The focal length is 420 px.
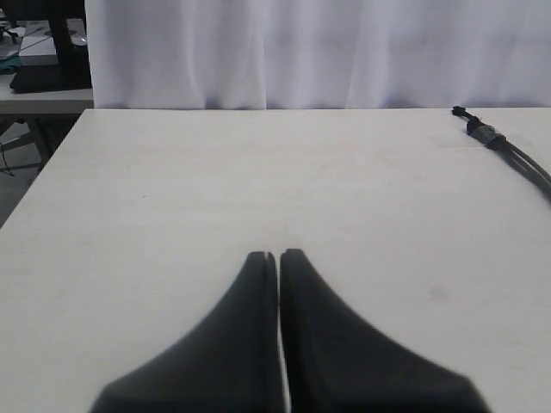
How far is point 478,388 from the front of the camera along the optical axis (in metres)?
0.291

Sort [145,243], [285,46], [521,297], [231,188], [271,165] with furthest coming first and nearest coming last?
[285,46] → [271,165] → [231,188] → [145,243] → [521,297]

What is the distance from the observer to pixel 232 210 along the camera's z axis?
45.1cm

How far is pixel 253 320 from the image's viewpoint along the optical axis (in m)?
0.079

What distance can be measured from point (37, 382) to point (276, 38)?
19.73 inches

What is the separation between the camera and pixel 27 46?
818 millimetres

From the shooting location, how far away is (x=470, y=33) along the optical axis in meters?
0.630

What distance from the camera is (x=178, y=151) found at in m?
0.553

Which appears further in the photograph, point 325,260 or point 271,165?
point 271,165

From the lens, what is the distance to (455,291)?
36.4 centimetres

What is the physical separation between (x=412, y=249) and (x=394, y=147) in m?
0.206

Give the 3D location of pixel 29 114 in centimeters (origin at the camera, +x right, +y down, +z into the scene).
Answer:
(-40.4, -12.1, 70.9)

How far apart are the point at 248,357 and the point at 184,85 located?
0.614 m

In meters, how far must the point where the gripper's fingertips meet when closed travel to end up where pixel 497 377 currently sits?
0.256

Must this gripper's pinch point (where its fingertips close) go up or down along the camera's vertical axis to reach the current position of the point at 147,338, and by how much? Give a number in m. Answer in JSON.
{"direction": "down", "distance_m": 0.081}

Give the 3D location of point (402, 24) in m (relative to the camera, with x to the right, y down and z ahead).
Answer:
(0.185, -0.234, 0.615)

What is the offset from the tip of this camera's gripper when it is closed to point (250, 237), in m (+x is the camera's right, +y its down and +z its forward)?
(-0.024, 0.017, 0.296)

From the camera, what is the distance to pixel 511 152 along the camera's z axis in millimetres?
553

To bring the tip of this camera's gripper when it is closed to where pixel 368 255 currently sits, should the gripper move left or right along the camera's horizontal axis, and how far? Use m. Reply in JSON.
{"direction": "right", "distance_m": 0.087}

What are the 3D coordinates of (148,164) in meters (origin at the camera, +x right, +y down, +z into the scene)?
(-0.155, -0.028, 0.525)

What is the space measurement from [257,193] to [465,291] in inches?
9.05

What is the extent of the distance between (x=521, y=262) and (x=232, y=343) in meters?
0.404

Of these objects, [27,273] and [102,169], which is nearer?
[27,273]

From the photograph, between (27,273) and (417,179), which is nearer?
(27,273)

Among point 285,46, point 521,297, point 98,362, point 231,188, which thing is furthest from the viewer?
point 285,46

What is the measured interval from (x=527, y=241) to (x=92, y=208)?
17.39 inches

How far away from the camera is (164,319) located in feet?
1.089
